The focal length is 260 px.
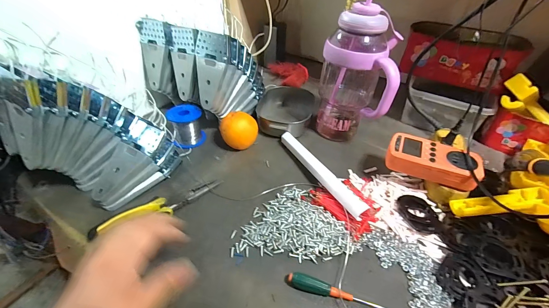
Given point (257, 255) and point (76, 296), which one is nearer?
point (76, 296)

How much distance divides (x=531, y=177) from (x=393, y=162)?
0.274 metres

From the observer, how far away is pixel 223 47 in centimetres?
44.2

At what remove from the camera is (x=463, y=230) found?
37.5cm

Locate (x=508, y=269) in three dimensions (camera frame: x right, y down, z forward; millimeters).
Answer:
(294, 145, 323)

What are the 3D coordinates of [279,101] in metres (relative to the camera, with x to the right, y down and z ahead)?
(0.013, -0.132, 0.642)

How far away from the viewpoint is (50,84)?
0.356 metres

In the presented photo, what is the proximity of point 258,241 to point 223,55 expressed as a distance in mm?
313

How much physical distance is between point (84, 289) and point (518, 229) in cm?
53.5

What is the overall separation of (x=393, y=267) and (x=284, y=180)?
206 mm

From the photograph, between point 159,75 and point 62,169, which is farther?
point 159,75

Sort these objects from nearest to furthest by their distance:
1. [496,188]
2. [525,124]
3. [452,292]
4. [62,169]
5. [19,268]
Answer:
[452,292], [62,169], [496,188], [525,124], [19,268]

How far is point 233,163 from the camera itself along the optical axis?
1.581ft

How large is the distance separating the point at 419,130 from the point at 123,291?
0.616 meters

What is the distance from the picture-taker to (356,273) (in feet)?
1.089

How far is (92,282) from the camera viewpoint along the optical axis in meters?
0.217

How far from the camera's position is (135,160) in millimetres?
388

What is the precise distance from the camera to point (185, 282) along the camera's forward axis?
10.16 inches

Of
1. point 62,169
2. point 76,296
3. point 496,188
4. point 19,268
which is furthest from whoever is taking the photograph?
point 19,268

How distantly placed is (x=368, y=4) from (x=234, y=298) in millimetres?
467

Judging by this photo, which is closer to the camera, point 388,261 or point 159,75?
point 388,261

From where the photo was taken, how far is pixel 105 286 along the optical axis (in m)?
0.217

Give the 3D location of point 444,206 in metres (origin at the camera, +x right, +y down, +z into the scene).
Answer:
(0.264, 0.081, 0.401)
